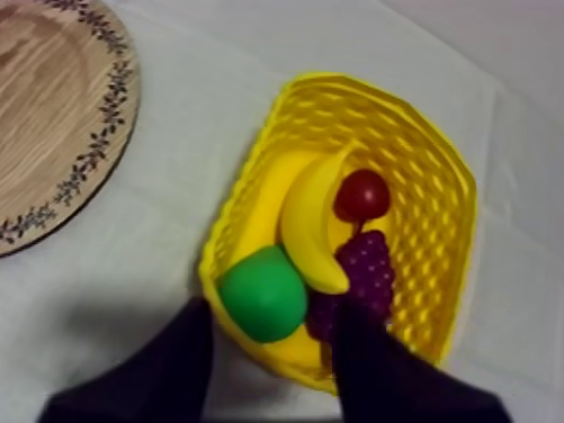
what depth is the yellow banana located at x=307, y=225 at ~332mm
What depth would a depth sensor at the camera report for the small red fruit located at x=361, y=197? ~362mm
Distance of the yellow basket located at x=441, y=158 from the lens? ~339mm
What depth does the camera see the board located at x=0, y=111 at? ~323mm
Estimate depth: the green pear located at x=261, y=295. ~289mm
Please tell me the depth of the surface at x=20, y=219 as seen from the camera. ~296mm
Less than 700mm from the camera: is that where the surface at x=175, y=291 is? Yes or no? Yes
Is the camera closer to the surface at x=524, y=126 than to the surface at x=370, y=201? Yes or no? No
